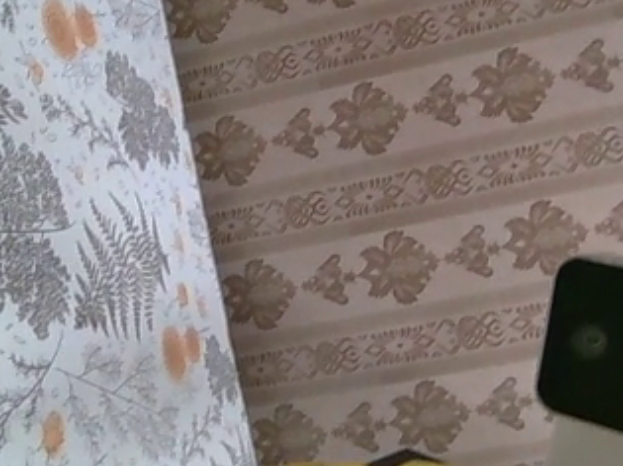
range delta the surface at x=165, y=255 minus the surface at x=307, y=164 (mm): -145
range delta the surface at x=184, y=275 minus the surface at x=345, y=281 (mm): -106
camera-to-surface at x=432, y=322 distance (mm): 712
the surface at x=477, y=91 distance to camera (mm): 700
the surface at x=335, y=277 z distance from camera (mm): 727
